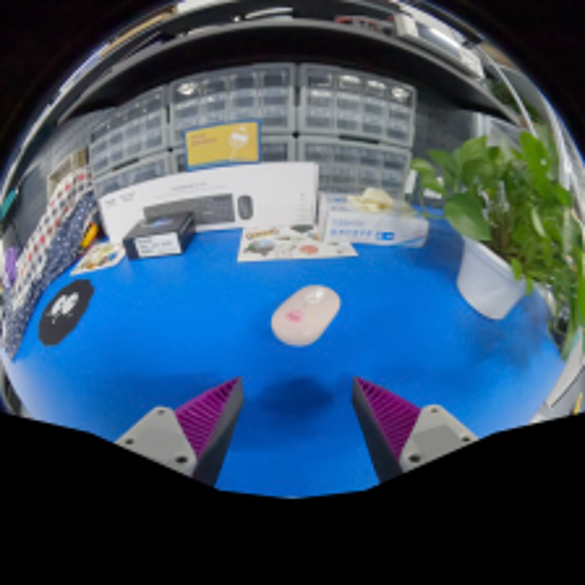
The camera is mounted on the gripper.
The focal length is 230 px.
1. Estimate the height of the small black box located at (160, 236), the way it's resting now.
Its top is 0.054 m up.
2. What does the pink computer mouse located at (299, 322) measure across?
Roughly 0.050 m.
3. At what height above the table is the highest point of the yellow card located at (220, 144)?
It reaches 0.224 m.
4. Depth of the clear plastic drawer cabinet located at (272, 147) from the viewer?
The depth is 0.426 m.
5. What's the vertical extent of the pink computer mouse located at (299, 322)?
It's 0.033 m tall.
